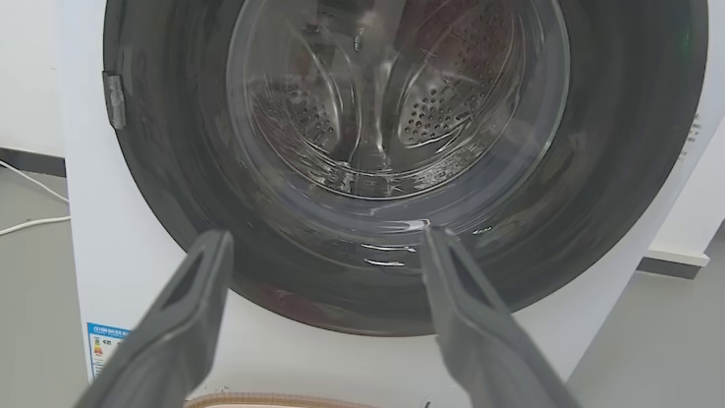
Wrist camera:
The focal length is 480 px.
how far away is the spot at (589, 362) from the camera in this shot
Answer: ~91.6 centimeters
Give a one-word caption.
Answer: Washer
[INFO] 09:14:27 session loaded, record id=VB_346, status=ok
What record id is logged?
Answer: The logged record id is VB_346.
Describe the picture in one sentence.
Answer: A gripper's two grey fingers point toward the round, dark-rimmed glass door of a white front-loading washing machine.
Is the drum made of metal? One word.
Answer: Yes
